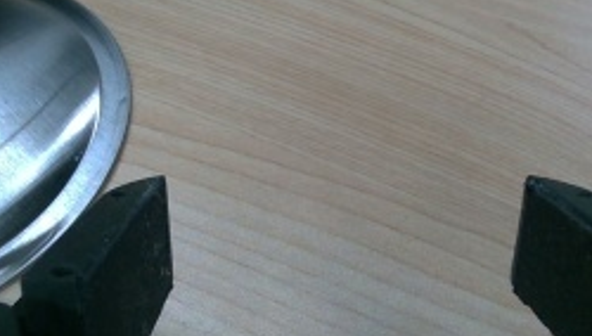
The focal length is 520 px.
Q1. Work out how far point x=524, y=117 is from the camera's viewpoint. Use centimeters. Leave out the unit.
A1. 17.9

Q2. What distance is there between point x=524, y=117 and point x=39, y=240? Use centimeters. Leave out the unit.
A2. 16.0

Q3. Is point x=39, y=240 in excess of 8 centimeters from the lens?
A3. yes

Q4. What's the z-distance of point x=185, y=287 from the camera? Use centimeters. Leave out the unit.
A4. 14.1

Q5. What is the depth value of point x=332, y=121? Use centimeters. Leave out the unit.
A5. 17.4

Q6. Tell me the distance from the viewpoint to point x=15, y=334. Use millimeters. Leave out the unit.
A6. 62

